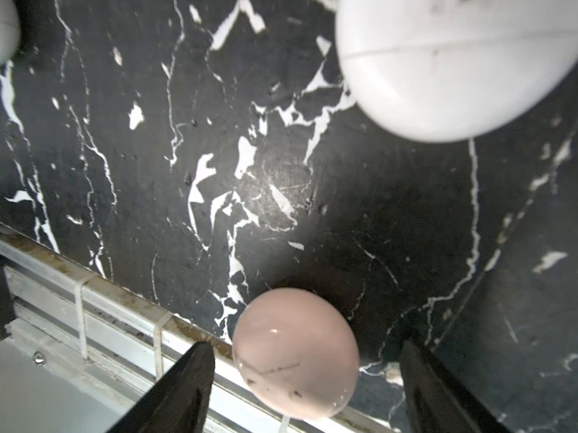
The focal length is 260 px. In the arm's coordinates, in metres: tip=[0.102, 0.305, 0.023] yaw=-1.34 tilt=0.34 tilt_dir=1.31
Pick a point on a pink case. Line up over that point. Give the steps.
Pink case: at (295, 351)
Where the gripper would land: (309, 353)
Gap right in the picture ≈ -0.003 m
Gap up in the picture ≈ 0.007 m
Picture right, in the arm's axes = (cos(yaw), sin(yaw)) = (cos(-1.34), sin(-1.34)) = (0.229, -0.973)
Picture up, in the arm's axes = (-sin(yaw), cos(yaw)) = (0.973, 0.229)
Move = gap right · picture right + gap up · picture up = -0.003 · (0.229, -0.973) + 0.007 · (0.973, 0.229) = (0.006, 0.005) m
Target = tip + move = (0.102, 0.305) + (0.006, 0.005) = (0.108, 0.310) m
Length of the move = √(0.006² + 0.005²) = 0.008 m
Lined up to begin with (within 0.02 m)? 0.008 < 0.02, so yes
